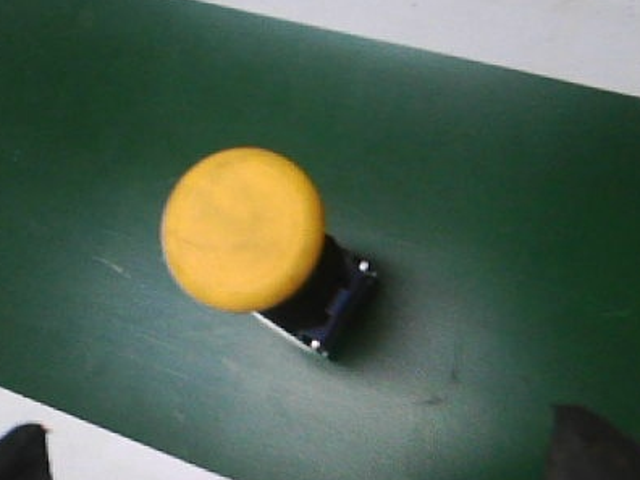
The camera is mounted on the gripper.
Along the viewing direction, how far away is the spot at pixel x=543, y=25 (metres)? Just the number. -> 0.328
If I'm looking through this camera, how far away is the spot at pixel x=635, y=199 (metres)? Just the number. -> 0.235
How far into the scene is the spot at pixel x=535, y=463, counting from the camera (metres)? Just the number. -> 0.221
i need the depth for the spot at pixel x=566, y=364
(Unit: metres) Just the number. -> 0.226
Give the depth of the spot at pixel x=409, y=391 relative to the camera. (Unit: metres) Just the number. -> 0.233
